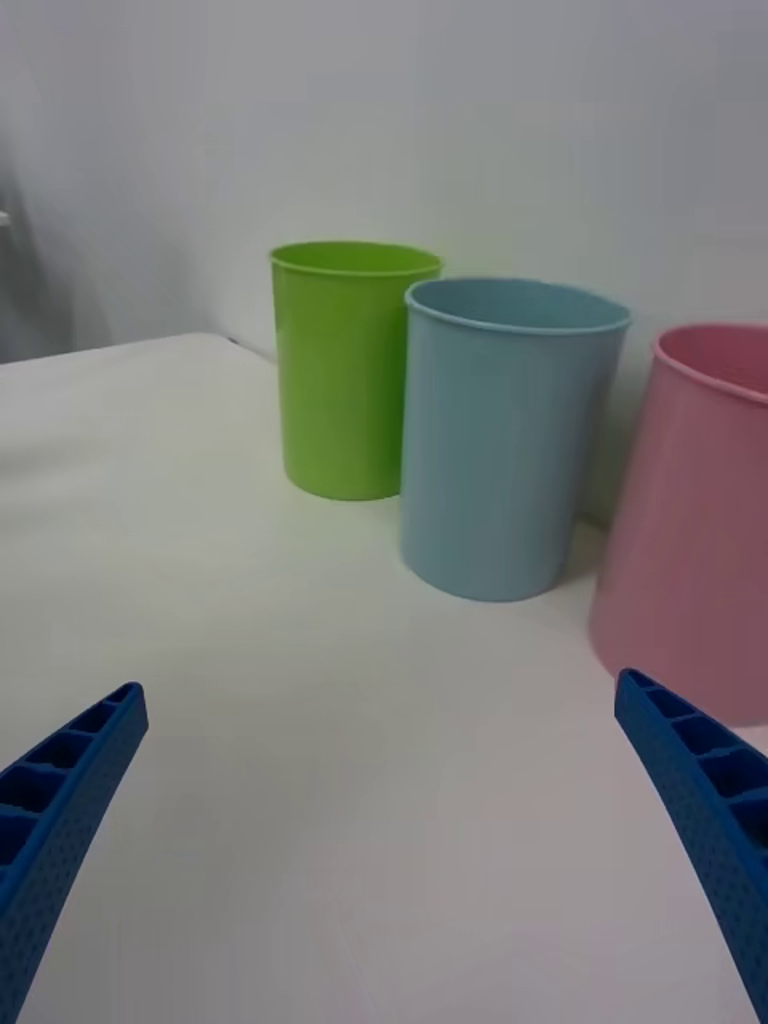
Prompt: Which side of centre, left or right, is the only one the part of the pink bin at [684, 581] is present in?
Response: Right

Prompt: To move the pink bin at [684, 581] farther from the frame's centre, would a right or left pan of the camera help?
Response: Left

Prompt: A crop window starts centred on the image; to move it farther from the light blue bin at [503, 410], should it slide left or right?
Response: Left

